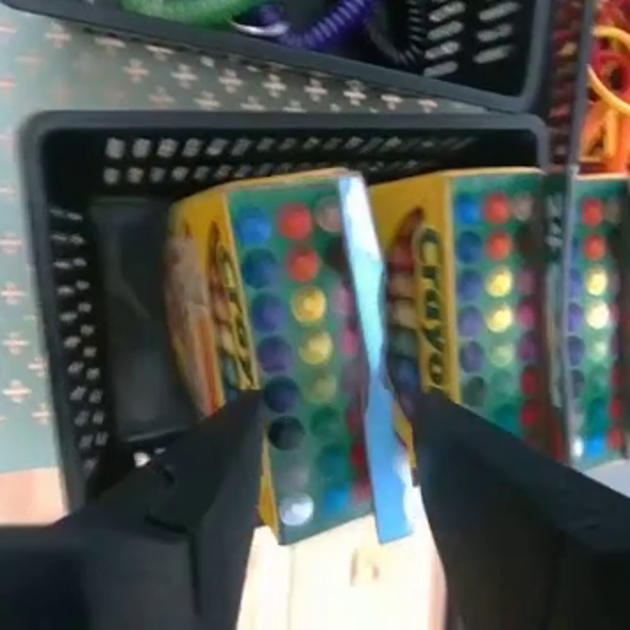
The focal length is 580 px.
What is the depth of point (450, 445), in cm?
8.7
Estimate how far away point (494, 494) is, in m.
0.073
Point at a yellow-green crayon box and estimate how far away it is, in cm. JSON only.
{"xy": [261, 294], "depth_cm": 11.0}
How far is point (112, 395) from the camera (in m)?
0.190
